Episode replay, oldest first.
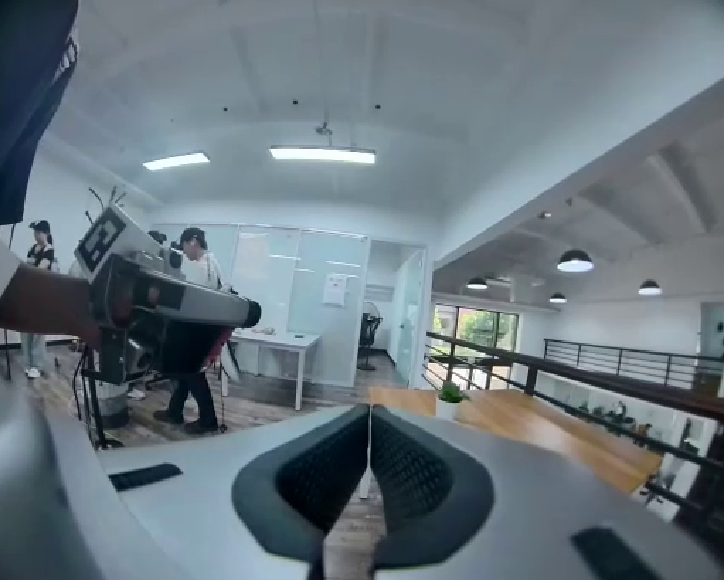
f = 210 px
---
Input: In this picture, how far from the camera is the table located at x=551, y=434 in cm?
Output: 58
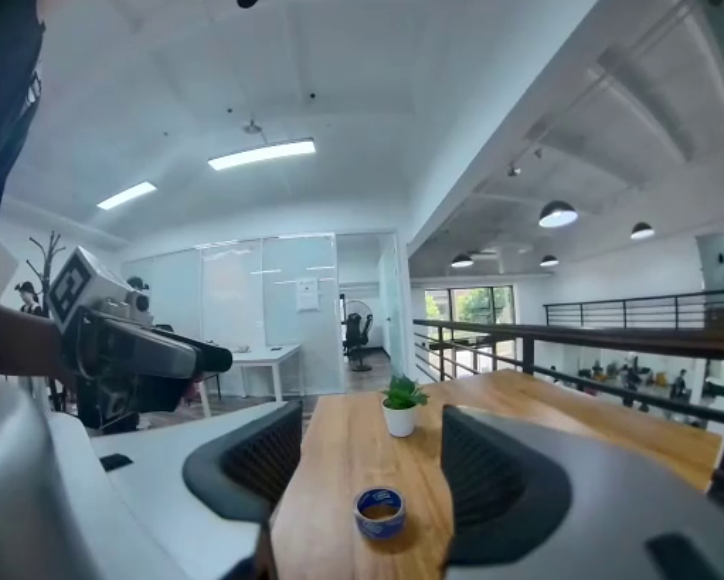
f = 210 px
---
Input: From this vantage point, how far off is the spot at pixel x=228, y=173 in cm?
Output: 291
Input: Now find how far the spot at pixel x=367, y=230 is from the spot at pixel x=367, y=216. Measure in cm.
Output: 23
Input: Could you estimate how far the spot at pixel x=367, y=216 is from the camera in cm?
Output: 317
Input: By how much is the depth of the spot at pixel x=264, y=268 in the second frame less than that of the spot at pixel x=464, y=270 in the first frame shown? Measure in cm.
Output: 259
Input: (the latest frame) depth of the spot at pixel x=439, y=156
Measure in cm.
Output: 185
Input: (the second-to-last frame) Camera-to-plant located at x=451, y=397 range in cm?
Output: 76
